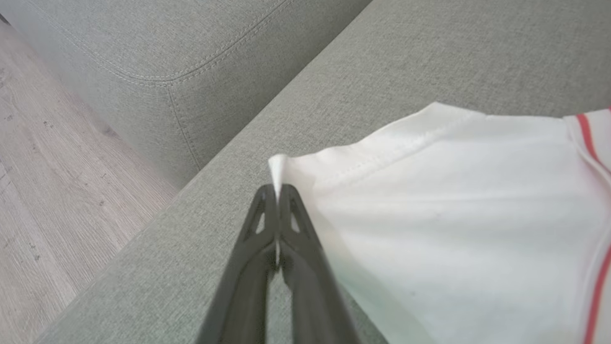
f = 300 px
| point (x=422, y=61) distance from viewpoint | 191 mm |
| point (x=39, y=124) distance from viewpoint | 710 mm |
| point (x=429, y=40) distance from viewpoint | 201 mm |
| point (x=306, y=54) distance from viewpoint | 332 mm |
| point (x=303, y=114) distance from viewpoint | 197 mm |
| point (x=190, y=51) distance from viewpoint | 274 mm |
| point (x=501, y=88) z distance from camera | 169 mm |
